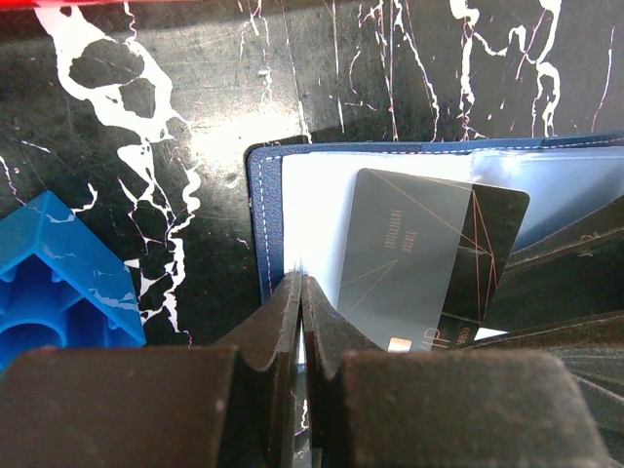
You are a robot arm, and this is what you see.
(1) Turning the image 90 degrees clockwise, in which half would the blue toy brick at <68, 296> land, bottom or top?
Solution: Top.
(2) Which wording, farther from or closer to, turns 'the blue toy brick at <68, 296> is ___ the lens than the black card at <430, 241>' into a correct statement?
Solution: Closer to.
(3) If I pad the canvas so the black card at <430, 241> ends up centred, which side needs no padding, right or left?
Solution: Left.
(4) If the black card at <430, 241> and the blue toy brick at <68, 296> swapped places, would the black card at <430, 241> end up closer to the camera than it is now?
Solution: Yes.
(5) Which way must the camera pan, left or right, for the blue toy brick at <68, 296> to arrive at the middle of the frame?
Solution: Left.
